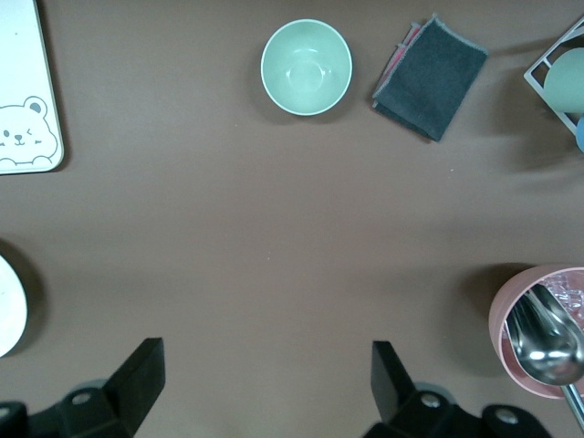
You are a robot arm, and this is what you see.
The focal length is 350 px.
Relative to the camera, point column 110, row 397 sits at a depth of 0.112 m.
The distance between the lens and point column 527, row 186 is 0.529 m.
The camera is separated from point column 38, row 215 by 0.556 m.
